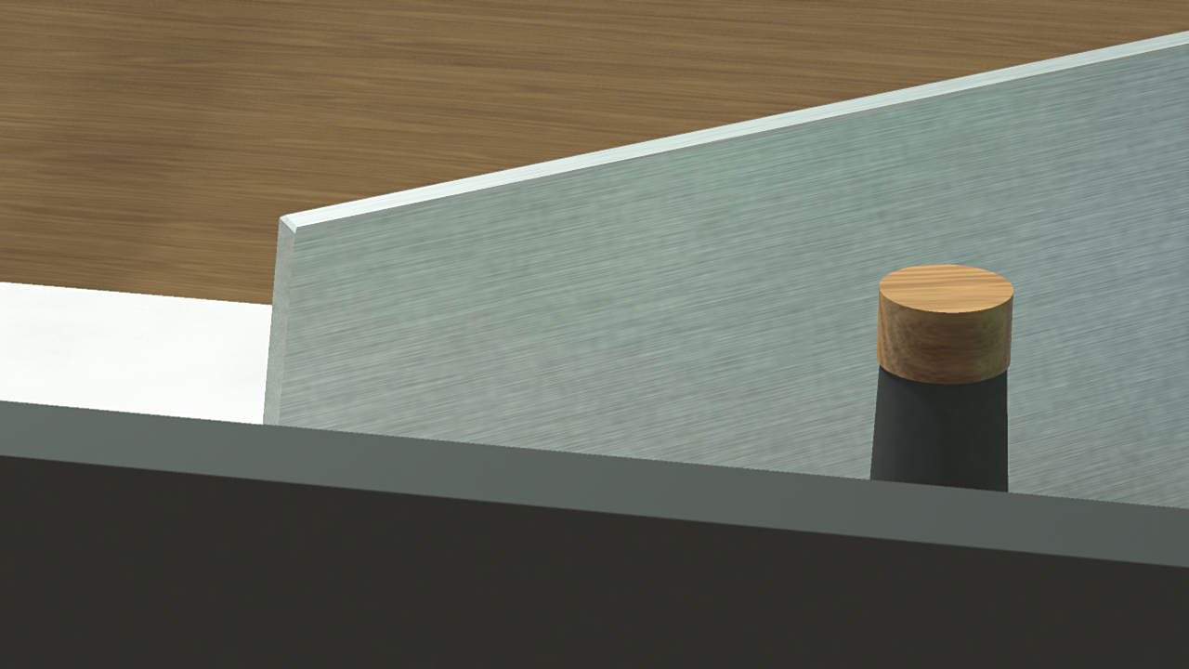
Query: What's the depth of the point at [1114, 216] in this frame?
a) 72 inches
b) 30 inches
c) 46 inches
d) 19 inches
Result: c)
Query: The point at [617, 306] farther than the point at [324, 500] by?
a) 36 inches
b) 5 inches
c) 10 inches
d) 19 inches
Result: d)
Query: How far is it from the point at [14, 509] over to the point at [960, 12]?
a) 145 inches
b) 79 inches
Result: a)
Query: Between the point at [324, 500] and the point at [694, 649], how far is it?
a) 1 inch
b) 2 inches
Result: b)
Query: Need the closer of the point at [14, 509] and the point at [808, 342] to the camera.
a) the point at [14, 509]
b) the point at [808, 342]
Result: a)
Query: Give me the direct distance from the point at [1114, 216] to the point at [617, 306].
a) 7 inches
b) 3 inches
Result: a)
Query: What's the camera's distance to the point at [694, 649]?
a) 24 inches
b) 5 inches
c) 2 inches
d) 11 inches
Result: a)
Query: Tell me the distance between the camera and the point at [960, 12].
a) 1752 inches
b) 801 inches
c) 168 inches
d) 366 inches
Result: c)
